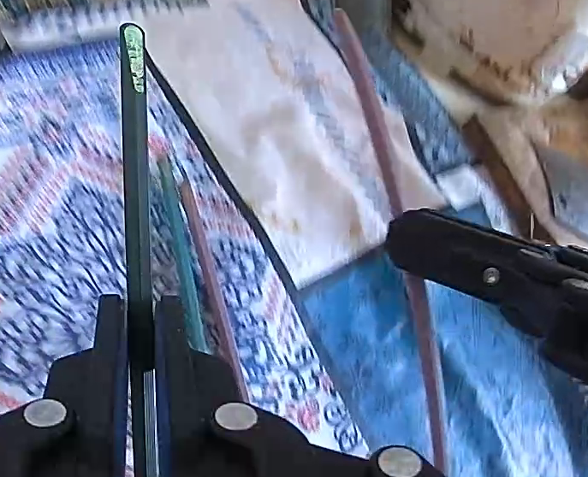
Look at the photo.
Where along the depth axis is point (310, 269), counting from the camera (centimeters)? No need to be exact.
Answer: It's about 29 centimeters away.
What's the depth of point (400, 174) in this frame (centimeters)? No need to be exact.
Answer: Around 36 centimeters.
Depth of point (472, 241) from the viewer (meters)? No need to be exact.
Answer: I'd say 0.15 meters.
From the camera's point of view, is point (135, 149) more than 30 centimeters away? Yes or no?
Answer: no
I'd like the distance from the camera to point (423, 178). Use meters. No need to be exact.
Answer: 0.37 meters from the camera.
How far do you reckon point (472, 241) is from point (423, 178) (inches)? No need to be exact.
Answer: It comes to 9 inches.
